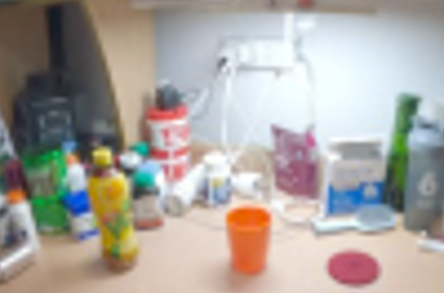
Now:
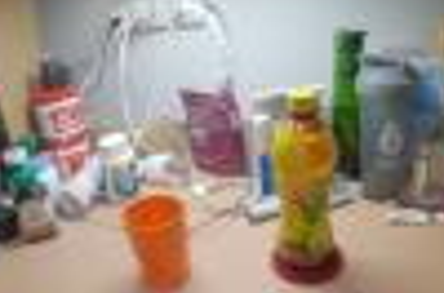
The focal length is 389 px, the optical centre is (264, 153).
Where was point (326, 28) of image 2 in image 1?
[391, 90]
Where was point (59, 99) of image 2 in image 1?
[171, 119]
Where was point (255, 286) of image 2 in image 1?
[312, 284]
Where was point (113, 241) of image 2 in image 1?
[208, 236]
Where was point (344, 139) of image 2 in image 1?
[395, 179]
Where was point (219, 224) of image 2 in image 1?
[290, 233]
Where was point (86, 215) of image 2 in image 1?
[186, 213]
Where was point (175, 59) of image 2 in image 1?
[267, 96]
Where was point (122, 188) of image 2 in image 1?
[217, 196]
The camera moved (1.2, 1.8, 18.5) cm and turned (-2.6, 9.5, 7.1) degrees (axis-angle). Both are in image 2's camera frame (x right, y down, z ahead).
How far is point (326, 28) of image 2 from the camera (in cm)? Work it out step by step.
Same point in image 1: (391, 90)
Lens distortion: too large to triangulate
Depth by eye ~ 77.4 cm
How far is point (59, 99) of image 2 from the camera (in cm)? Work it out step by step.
Same point in image 1: (171, 119)
Lens distortion: too large to triangulate
Depth by eye ~ 63.2 cm
